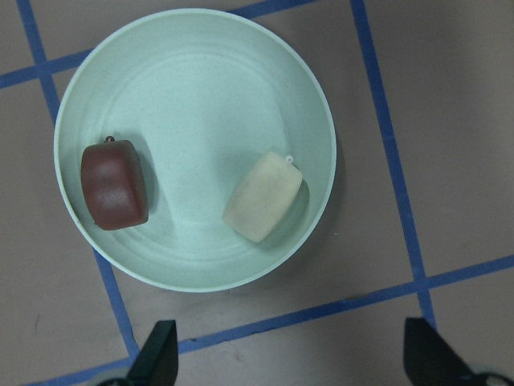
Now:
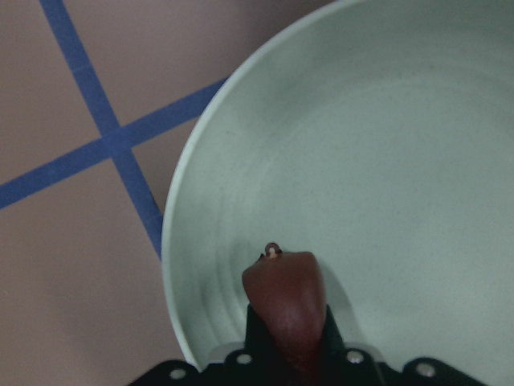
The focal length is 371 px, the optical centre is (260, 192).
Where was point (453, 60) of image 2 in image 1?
[231, 54]
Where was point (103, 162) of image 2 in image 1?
[33, 79]
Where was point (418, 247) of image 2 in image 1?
[207, 155]
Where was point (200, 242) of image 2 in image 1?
[81, 130]
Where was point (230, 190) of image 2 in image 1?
[103, 105]
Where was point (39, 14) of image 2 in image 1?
out of view
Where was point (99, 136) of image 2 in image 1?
[34, 64]
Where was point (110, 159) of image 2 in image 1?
[38, 79]
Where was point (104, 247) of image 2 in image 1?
[26, 130]
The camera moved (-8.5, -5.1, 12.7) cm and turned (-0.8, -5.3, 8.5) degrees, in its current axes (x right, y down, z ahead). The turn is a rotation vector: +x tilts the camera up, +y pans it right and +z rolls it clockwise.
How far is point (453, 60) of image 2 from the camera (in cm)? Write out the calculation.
Same point in image 1: (231, 54)
Lens distortion: small
With the camera's turn undone = (231, 54) rotated by (0.8, 5.3, -8.5) degrees = (245, 52)
Disparity in x = 245 - 453 = -208 px
Pixels from centre = 245 - 260 = -15 px
Depth = (focal length * move right - pixels from centre * move ahead) / disparity = (371 * (-8.5) - (-15) * 12.7) / (-208) = (-3153.5 - (-190.5)) / (-208) = -2963 / (-208) = 14.2 cm
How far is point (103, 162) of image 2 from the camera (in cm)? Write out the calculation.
Same point in image 1: (33, 79)
Lens distortion: small
With the camera's turn undone = (33, 79) rotated by (0.8, 5.3, -8.5) degrees = (63, 110)
Disparity in y = 110 - 162 = -52 px
Pixels from centre = 110 - 192 = -82 px
Depth = (focal length * move down - pixels from centre * move ahead) / disparity = (371 * (-5.1) - (-82) * 12.7) / (-52) = (-1892.1 - (-1041.4)) / (-52) = -850.7 / (-52) = 16.4 cm
